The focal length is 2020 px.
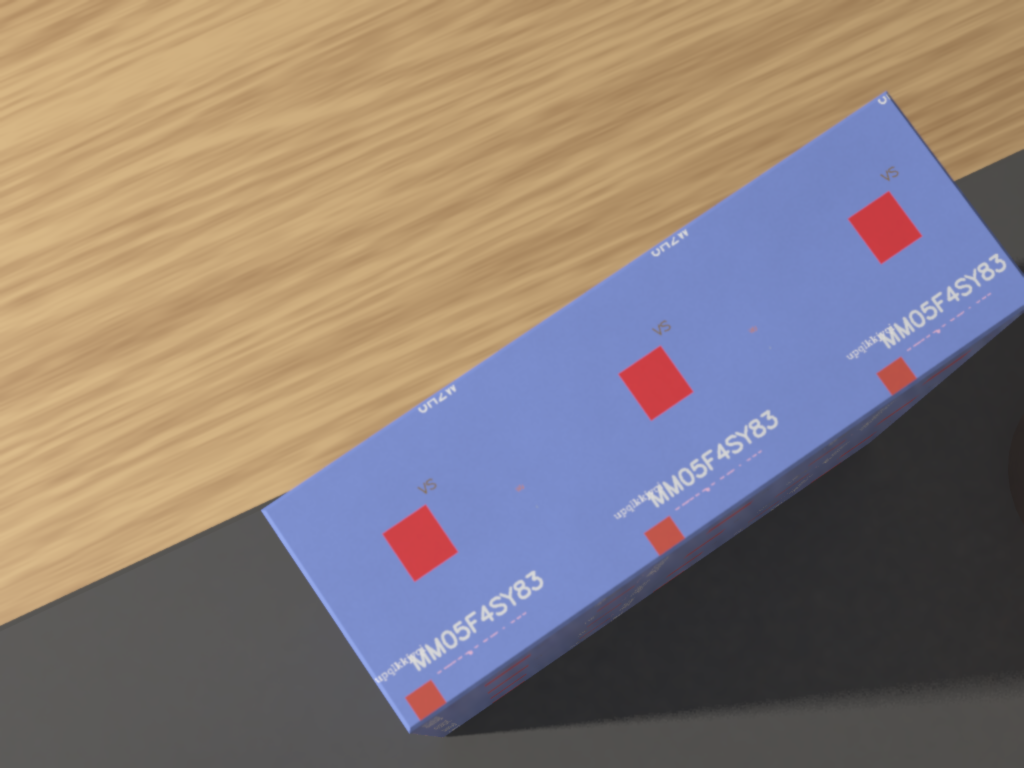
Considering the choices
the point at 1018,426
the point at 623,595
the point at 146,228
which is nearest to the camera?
the point at 623,595

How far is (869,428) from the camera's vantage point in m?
0.488

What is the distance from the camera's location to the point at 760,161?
1.509 m

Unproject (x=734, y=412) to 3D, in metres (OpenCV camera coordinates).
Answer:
(0.045, 0.006, 0.412)

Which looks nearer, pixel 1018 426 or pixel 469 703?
pixel 469 703

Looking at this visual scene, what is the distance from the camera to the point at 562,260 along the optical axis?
149.6cm

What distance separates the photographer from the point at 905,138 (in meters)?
0.422

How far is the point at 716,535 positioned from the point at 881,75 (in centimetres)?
108.6

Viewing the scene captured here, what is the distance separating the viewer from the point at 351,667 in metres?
0.605

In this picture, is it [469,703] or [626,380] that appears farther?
[469,703]

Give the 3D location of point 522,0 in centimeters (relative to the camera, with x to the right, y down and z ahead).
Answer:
(0.8, -29.1, 153.1)

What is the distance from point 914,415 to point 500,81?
94.1 cm

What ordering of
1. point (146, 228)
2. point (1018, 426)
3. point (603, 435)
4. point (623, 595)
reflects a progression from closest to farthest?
point (603, 435), point (623, 595), point (1018, 426), point (146, 228)

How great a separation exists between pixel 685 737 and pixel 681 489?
0.690ft

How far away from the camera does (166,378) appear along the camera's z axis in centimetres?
148.0

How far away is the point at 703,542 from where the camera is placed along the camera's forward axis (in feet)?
1.572

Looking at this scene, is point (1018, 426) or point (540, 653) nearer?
point (540, 653)

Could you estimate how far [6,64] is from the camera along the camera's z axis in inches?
59.93

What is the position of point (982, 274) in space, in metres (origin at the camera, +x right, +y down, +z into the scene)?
(0.097, -0.023, 0.417)

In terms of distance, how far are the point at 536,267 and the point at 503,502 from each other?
109.2cm

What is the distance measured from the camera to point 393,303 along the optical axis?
149.0cm

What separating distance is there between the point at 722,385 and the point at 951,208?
6.1 cm

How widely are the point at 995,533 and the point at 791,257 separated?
0.225 metres
